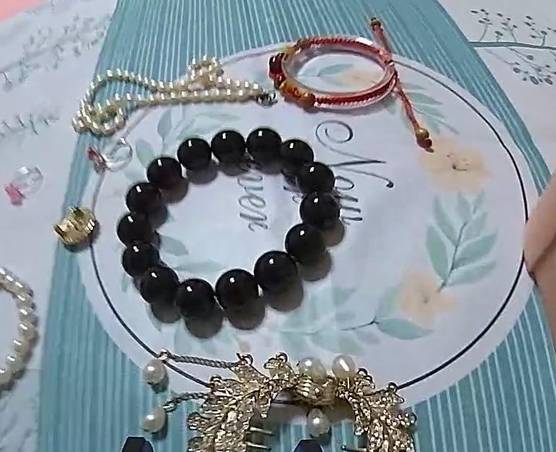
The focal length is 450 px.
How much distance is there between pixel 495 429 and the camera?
0.128m

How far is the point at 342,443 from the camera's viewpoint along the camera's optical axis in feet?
0.430

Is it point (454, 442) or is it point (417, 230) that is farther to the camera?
point (417, 230)

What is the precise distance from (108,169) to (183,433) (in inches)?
5.37

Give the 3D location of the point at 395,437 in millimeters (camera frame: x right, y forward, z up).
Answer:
(39, 126, -64)

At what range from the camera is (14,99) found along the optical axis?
276 millimetres

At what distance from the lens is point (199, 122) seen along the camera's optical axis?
0.728 feet

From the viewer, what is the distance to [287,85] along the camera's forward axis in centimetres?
21.9

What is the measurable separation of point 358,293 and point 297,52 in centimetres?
14.9

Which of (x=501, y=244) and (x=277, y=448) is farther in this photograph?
(x=501, y=244)

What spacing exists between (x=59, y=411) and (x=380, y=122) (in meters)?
0.190

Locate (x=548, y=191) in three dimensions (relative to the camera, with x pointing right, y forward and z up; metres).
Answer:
(0.099, 0.143, 0.019)

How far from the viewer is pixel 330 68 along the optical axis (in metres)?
0.234

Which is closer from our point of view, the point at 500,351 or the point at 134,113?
the point at 500,351

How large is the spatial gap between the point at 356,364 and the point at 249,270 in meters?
0.054

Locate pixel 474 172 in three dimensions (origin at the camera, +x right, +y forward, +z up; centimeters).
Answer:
(8.7, 18.7, 2.8)

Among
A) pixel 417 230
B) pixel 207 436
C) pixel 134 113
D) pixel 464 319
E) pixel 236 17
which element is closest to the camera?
pixel 207 436

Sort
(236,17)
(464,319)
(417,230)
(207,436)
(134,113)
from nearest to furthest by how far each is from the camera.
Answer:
1. (207,436)
2. (464,319)
3. (417,230)
4. (134,113)
5. (236,17)

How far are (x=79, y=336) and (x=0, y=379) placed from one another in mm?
42

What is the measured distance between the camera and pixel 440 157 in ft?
0.632

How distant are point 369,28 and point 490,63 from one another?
0.074m

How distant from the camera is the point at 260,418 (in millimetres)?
130

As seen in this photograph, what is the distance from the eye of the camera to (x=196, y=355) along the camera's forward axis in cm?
15.4
